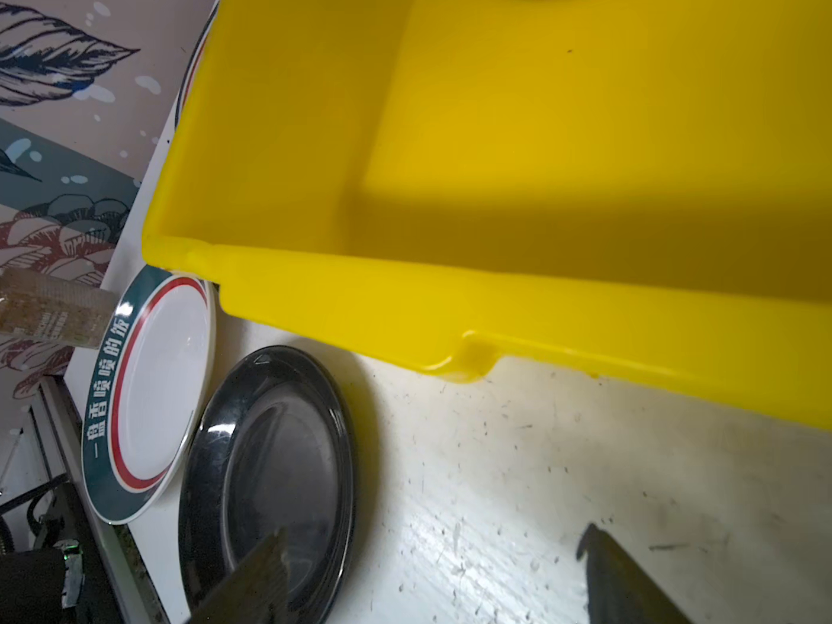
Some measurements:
A vertical line starts at the photo's centre and slides sideways. To cross the teal-and-red rimmed plate @ <157, 347> before reaching a side edge, which way should it slide, left or right?
(A) left
(B) right
A
To slide the teal-and-red rimmed plate @ <157, 347> away from the centre of the photo, which side of it should I push, left or right?
(A) left
(B) right
B
